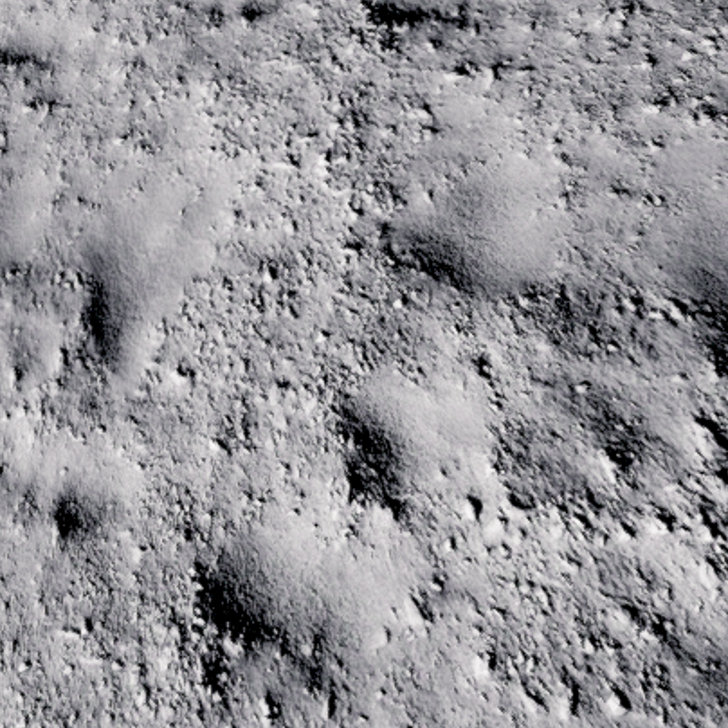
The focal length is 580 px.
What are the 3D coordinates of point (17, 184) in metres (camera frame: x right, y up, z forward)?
(-3.00, 1.58, 5.23)

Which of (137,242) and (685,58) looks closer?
(685,58)

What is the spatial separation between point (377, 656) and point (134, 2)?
601 centimetres

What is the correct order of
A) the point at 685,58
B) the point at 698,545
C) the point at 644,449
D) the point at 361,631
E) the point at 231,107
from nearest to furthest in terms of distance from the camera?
the point at 698,545, the point at 644,449, the point at 361,631, the point at 685,58, the point at 231,107

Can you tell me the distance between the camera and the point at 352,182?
3.79 m

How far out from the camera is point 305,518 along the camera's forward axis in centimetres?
311

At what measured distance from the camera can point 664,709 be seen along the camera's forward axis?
2.20 meters

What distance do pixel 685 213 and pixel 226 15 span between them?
4.23 meters

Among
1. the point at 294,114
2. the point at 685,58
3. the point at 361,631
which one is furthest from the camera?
the point at 294,114

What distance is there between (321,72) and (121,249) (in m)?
2.01

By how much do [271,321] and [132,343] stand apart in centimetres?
109

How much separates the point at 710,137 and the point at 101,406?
13.3 feet

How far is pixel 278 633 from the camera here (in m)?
2.93

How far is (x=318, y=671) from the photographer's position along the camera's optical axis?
9.12 ft

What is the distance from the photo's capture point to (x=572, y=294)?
292cm

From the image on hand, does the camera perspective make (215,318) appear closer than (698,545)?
No

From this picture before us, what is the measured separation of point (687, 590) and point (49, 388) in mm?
4109

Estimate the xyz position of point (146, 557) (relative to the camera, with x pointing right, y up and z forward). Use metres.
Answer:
(-1.22, -1.09, 3.41)

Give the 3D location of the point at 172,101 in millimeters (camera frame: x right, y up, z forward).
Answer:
(-1577, 2193, 4877)

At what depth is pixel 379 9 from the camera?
14.3 ft

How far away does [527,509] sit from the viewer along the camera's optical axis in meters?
2.67

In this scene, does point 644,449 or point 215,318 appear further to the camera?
point 215,318

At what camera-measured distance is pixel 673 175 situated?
2.96m
